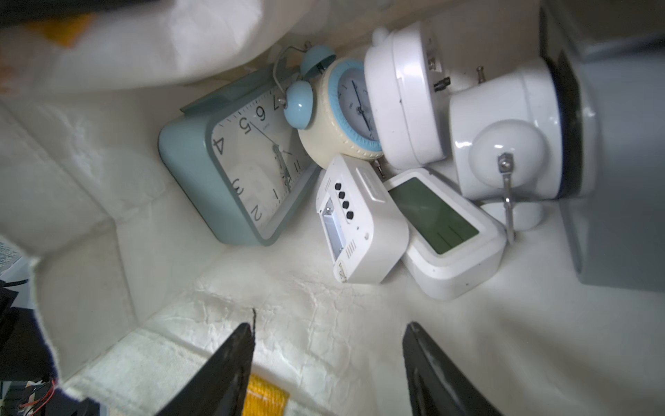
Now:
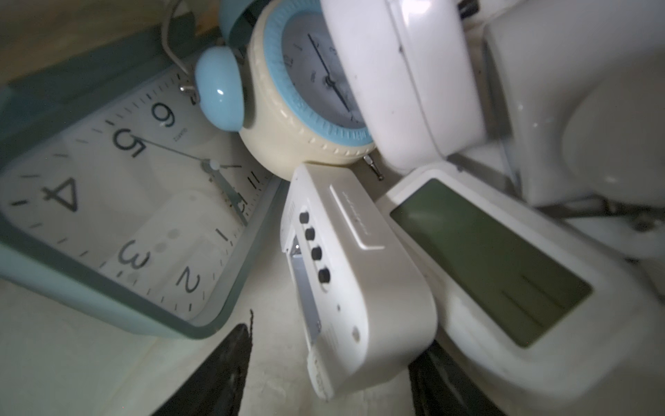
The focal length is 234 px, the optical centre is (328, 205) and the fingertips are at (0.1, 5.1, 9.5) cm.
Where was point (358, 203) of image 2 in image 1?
[372, 179]
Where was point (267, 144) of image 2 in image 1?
[316, 140]
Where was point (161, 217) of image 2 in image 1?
[251, 171]
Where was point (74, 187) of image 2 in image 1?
[223, 142]
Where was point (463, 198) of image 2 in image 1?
[429, 189]
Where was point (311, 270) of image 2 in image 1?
[340, 214]
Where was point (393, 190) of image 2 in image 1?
[391, 179]
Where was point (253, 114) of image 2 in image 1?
[312, 121]
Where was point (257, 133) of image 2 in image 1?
[311, 133]
